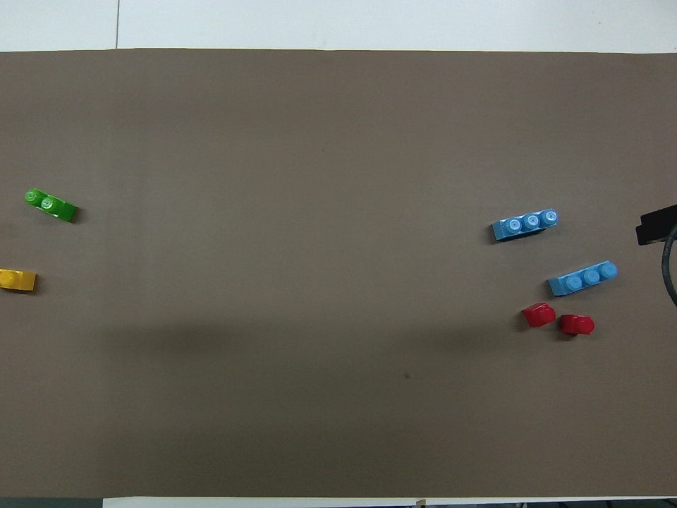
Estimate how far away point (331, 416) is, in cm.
83.0
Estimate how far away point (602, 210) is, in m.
0.871
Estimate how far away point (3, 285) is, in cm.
80.0
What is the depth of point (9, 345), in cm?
84.0
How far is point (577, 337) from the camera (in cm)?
83.6
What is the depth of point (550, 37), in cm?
90.7
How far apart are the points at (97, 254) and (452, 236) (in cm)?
62.9
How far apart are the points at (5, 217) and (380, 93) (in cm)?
71.5
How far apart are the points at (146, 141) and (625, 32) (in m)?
0.919
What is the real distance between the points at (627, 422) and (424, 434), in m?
0.349
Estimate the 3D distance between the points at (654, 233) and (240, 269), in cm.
60.4
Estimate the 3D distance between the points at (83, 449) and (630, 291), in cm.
98.0
